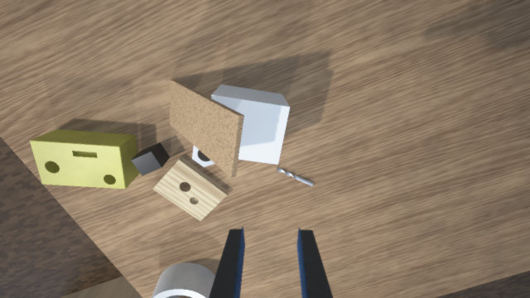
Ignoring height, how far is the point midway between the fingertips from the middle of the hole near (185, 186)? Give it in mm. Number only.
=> 145
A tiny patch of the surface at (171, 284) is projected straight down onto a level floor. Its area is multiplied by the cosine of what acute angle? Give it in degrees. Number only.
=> 90
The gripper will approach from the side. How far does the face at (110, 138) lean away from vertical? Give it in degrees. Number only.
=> 0
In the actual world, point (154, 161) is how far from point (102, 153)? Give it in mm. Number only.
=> 56
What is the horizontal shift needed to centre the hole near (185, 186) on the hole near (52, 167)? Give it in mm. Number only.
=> 148
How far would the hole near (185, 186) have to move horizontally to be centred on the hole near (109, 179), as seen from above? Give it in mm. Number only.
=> 84
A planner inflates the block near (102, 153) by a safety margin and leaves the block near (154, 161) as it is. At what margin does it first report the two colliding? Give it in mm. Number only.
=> 5
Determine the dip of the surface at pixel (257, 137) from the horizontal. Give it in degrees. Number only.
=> 0
